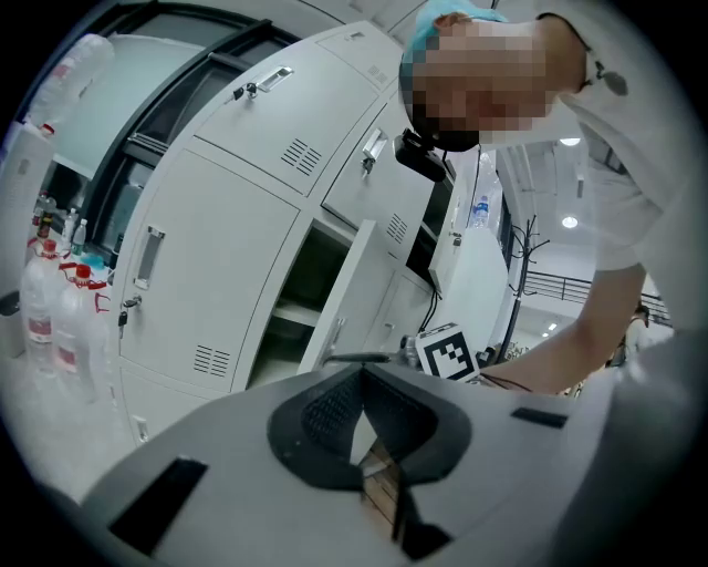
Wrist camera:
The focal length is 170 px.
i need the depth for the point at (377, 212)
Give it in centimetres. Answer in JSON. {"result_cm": 39}
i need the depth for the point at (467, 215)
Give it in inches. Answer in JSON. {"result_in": 26}
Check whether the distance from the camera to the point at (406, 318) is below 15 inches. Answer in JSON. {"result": false}
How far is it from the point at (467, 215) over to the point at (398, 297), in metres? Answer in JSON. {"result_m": 0.55}
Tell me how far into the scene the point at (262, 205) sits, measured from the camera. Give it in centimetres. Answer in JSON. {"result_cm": 26}
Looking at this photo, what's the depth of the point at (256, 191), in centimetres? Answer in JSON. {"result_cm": 25}
